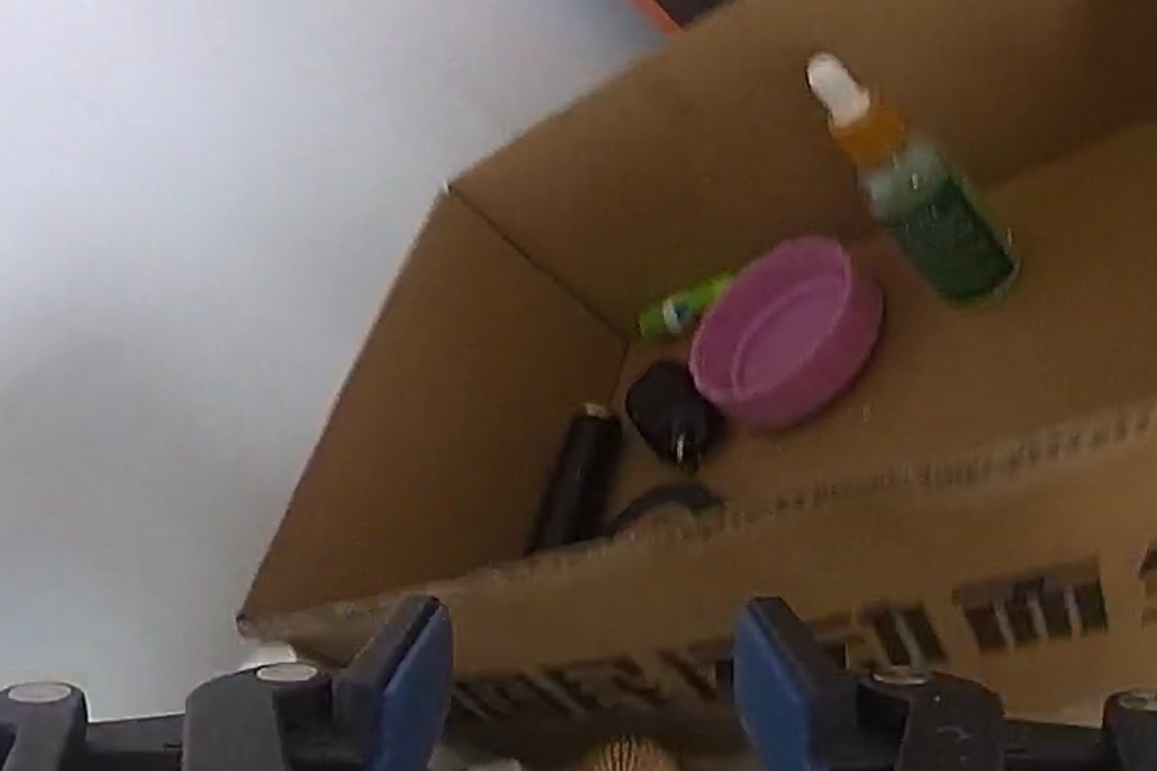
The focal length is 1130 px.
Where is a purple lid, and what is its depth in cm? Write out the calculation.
Pixel: (785, 340)
Edge pixels: (726, 411), (852, 261)
Size in pixels = √((852 - 726)² + (411 - 261)²) = 196 px
True size ≈ 6.9 cm
Distance from the camera = focal length · true size / size in pixels = 1130 · 6.9 / 196 = 39.8 cm
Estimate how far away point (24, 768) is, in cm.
7.4
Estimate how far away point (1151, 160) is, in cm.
33.9
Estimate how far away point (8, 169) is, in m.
0.95
